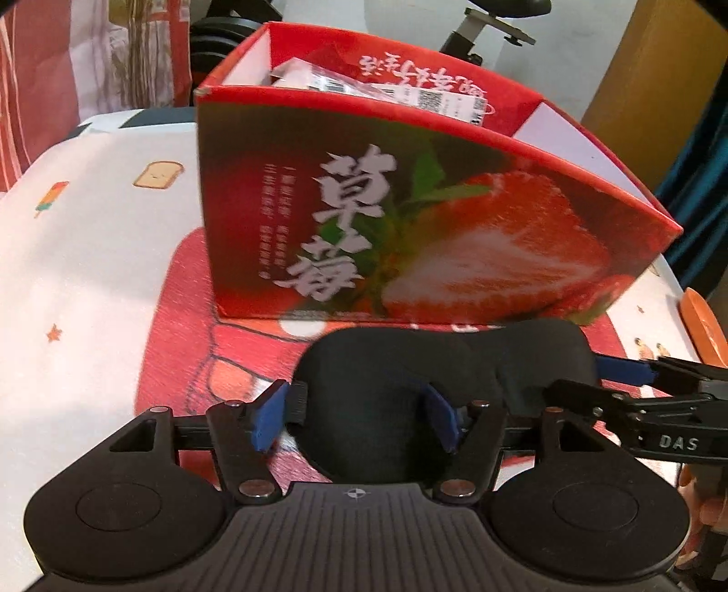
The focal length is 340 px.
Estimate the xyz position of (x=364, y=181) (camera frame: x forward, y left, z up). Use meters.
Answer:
(0.124, -0.003, 0.048)

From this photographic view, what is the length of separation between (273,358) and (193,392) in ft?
0.159

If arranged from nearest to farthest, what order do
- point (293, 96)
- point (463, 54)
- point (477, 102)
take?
point (293, 96) → point (477, 102) → point (463, 54)

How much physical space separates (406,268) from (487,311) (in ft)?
0.251

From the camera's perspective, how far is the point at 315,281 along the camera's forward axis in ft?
0.551

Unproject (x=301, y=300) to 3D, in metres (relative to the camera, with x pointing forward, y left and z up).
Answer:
(0.180, 0.030, 0.004)

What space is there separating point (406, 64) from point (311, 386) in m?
0.298

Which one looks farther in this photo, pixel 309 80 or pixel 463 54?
pixel 463 54

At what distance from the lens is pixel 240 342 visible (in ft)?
0.595

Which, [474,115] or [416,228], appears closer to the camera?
[416,228]

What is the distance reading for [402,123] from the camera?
10.5cm

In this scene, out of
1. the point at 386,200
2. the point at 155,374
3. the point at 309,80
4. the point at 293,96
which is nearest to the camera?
the point at 293,96

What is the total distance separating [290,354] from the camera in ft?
0.605

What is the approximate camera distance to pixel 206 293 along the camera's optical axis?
7.64 inches

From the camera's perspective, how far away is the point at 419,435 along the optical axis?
0.152m

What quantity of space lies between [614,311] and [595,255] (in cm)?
17.6

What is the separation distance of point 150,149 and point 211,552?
361 millimetres

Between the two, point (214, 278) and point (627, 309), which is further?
point (627, 309)

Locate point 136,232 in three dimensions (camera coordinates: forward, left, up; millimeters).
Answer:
(209, 163, 56)

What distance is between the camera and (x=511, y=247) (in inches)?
6.39

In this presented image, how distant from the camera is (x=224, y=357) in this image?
0.174m

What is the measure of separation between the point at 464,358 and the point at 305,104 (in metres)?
0.150

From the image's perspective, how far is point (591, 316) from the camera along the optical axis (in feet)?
0.795
